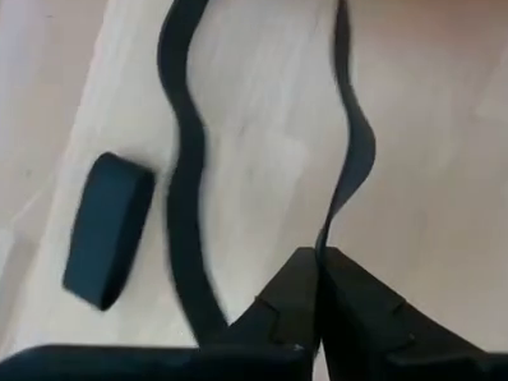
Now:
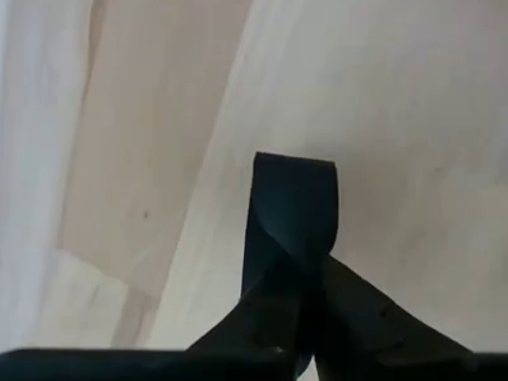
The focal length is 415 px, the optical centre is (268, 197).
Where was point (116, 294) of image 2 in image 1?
[3, 245]
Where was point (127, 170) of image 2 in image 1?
[13, 137]
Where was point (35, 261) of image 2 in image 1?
out of view
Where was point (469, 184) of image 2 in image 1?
[265, 135]
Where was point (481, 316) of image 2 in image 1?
[283, 240]
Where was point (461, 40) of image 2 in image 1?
[251, 29]
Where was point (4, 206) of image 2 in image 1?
out of view
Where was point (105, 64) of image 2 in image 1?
out of view
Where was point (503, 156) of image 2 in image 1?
[286, 113]
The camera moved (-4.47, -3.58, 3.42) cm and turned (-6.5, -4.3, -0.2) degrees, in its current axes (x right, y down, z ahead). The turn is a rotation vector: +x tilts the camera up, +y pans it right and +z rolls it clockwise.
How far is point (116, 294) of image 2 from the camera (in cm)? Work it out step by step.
Same point in image 1: (3, 245)
Lens distortion: small
With the camera's turn undone = (3, 245) rotated by (6.5, 4.3, 0.2) degrees = (46, 196)
Shift in y = 196 - 294 = -98 px
Pixels from centre = 196 - 197 = -1 px
Depth = (focal length * move down - pixels from centre * move ahead) / shift = (415 * (-3.58) - (-1) * 3.42) / (-98) = (-1485.7 - (-3.42)) / (-98) = -1482.28 / (-98) = 15.1 cm
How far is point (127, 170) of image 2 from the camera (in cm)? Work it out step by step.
Same point in image 1: (13, 137)
Lens distortion: small
With the camera's turn undone = (13, 137) rotated by (6.5, 4.3, 0.2) degrees = (49, 91)
Shift in y = 91 - 170 = -79 px
Pixels from centre = 91 - 197 = -106 px
Depth = (focal length * move down - pixels from centre * move ahead) / shift = (415 * (-3.58) - (-106) * 3.42) / (-79) = (-1485.7 - (-362.52)) / (-79) = -1123.18 / (-79) = 14.2 cm
